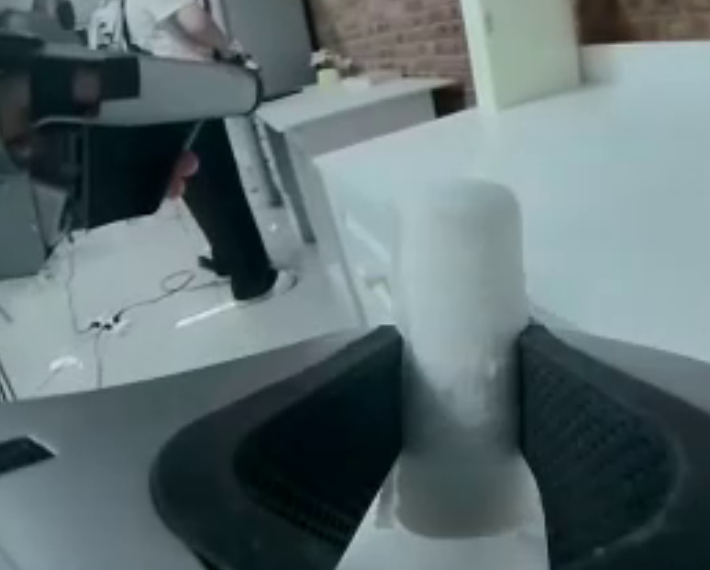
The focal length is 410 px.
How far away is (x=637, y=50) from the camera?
1.790 feet

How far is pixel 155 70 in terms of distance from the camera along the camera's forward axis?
168 mm

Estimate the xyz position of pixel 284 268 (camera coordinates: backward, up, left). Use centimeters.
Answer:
(-208.3, 7.3, 33.2)

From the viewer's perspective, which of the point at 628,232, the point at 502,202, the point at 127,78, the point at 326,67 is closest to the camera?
the point at 502,202

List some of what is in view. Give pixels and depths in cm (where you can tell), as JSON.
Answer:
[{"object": "person", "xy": [163, 9]}, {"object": "cylinder", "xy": [458, 340], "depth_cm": 10.8}]

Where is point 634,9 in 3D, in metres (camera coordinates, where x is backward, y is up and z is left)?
(-0.557, 0.508, -0.535)

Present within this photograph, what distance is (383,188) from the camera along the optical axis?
0.48 m

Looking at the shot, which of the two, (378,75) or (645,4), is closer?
(645,4)

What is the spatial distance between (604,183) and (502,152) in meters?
0.17

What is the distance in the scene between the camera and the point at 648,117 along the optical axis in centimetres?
43.0

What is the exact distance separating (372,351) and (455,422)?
0.03m

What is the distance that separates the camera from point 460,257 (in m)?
0.10

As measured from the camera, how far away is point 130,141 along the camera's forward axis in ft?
0.65

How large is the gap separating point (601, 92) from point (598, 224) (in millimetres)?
482

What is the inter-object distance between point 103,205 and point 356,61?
6.634ft

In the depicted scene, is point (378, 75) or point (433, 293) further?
point (378, 75)

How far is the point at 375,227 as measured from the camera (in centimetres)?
50.6

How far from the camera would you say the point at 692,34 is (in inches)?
18.92
